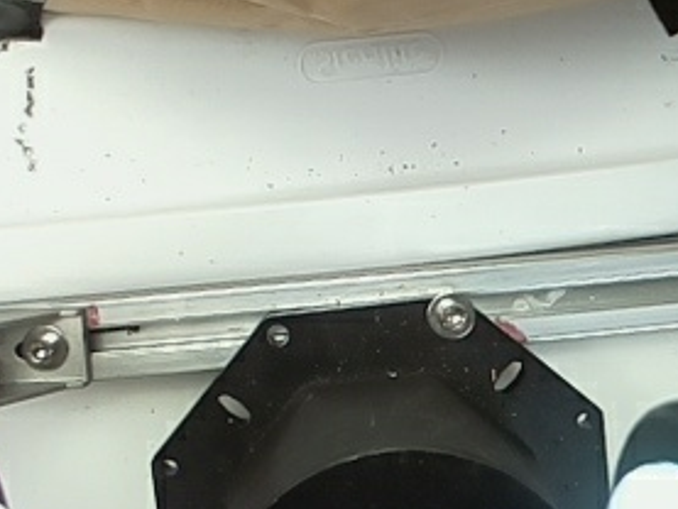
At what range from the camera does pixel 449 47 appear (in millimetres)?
286

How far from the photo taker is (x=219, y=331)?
0.29 meters

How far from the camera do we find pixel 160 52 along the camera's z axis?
0.28m

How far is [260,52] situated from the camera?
28.3cm

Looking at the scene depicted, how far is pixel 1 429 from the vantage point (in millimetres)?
293

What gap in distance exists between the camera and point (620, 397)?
0.30 m

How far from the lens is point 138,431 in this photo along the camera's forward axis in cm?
29.6

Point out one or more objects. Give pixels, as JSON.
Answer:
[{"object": "metal rail", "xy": [520, 309]}]
